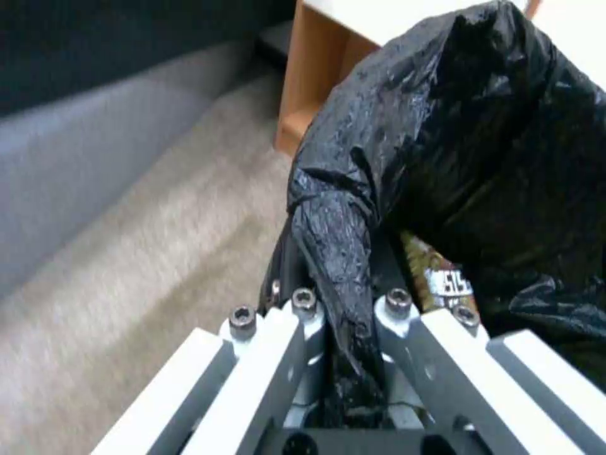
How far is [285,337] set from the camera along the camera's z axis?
0.084 m

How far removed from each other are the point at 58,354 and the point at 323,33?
68.7 centimetres

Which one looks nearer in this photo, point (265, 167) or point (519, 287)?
point (519, 287)

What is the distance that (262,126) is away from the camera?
2.729ft

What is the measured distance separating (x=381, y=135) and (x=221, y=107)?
781mm

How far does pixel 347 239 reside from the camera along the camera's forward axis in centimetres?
10.6

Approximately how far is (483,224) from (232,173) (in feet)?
1.878

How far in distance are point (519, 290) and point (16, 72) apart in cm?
51.8

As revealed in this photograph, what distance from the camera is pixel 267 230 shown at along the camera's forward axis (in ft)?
2.045

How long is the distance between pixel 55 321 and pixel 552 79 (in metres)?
0.563

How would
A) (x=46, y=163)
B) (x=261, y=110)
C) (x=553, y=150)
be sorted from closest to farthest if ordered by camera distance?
(x=553, y=150) → (x=46, y=163) → (x=261, y=110)

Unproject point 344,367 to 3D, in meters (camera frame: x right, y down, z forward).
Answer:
(0.013, 0.032, 0.093)

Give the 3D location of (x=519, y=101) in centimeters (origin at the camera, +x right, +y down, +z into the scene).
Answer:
(11.6, -5.0, 16.4)

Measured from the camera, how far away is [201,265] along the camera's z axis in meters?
0.538

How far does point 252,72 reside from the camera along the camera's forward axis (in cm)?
99.5

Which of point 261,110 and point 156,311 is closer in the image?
point 156,311

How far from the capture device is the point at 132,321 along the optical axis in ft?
1.477

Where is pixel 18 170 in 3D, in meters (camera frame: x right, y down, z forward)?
(-0.354, -0.051, 0.380)

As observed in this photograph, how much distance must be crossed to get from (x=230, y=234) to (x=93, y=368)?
267 mm

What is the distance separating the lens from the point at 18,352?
15.40 inches

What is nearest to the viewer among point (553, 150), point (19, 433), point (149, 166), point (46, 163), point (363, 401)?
point (363, 401)

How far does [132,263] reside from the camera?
50.3 cm

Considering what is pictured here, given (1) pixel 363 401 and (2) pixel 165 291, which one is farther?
(2) pixel 165 291
